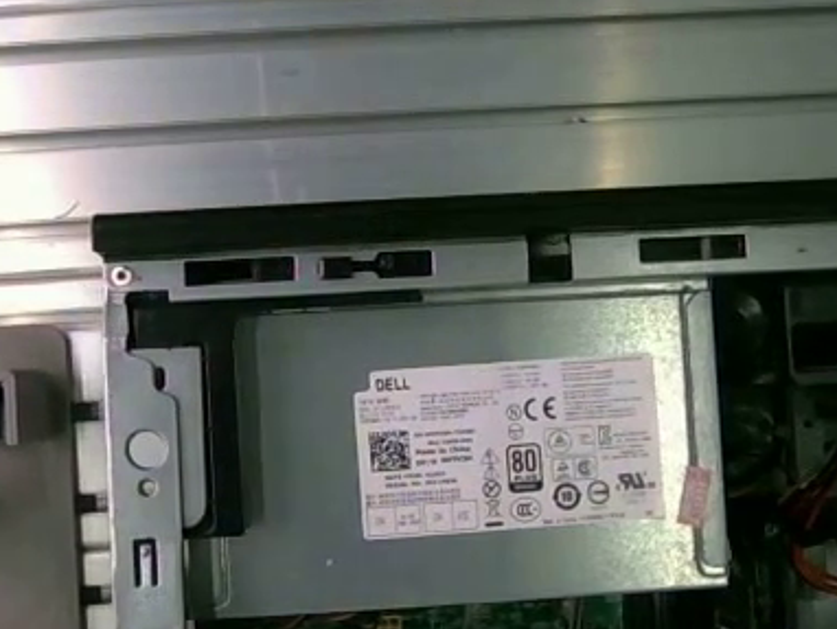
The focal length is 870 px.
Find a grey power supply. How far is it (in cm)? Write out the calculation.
Location: (463, 474)
Endpoints: (244, 461), (714, 433)
Size in pixels = sqrt((714 - 244)^2 + (461 - 433)^2) = 471 px
Real size: about 12.0 cm
Depth = focal length * real size / size in pixels = 870 * 12.0 / 471 = 22.2 cm
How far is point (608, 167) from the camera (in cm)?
38.4
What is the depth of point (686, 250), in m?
0.21
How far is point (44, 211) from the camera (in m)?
0.38
